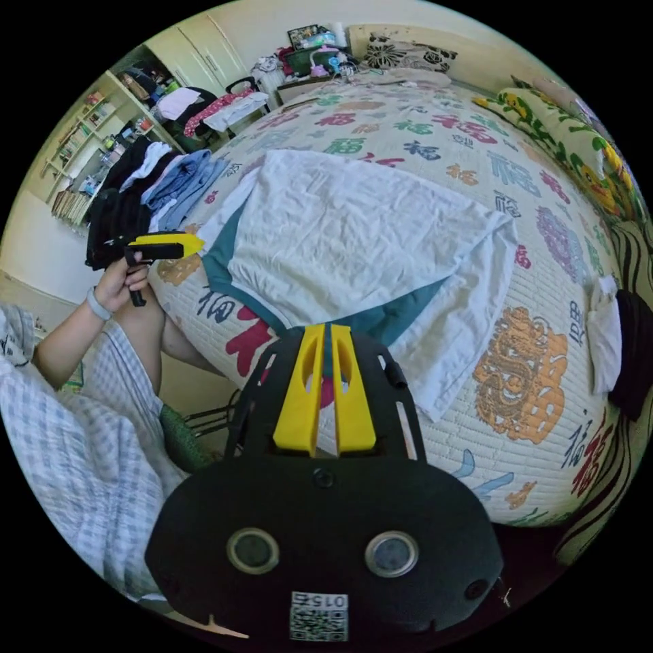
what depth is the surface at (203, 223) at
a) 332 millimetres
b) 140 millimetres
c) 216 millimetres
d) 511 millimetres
a
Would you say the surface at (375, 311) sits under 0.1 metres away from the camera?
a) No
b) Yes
a
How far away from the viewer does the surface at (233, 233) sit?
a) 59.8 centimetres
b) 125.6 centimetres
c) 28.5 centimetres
c
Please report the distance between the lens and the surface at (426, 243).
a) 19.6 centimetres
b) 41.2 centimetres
a
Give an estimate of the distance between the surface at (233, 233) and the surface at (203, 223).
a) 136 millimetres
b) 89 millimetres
a
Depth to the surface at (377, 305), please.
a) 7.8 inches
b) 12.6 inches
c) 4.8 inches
a
